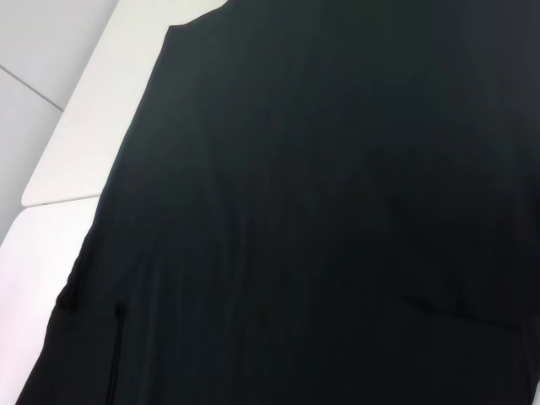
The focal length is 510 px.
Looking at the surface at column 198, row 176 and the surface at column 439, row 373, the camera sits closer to the surface at column 439, row 373.
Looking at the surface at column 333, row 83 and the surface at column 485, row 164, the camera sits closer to the surface at column 485, row 164.
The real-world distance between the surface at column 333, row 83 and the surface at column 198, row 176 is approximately 6.6 in.
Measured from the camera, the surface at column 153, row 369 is 17.0 in away.
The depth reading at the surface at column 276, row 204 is 17.3 in.
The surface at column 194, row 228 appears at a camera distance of 19.4 in.
